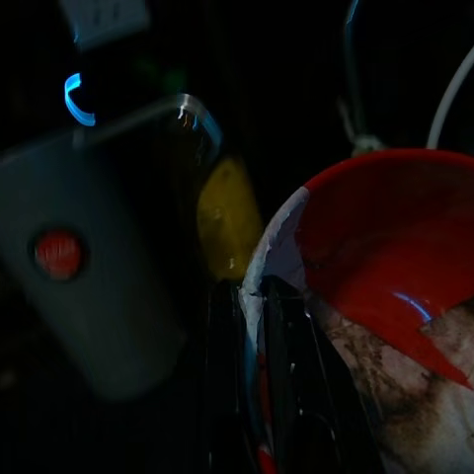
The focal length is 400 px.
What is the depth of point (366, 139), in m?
0.478
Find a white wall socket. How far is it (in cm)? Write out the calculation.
Position in the image: (100, 22)
Opposite edges: (70, 25), (148, 25)
Apparent span = 148 − 70 = 78 px
Real span ≈ 7.8 cm
Distance from the camera = focal length × real span / apparent span = 400 × 7.8 / 78 = 40.0 cm
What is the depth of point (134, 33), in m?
0.412
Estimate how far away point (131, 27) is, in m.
0.410
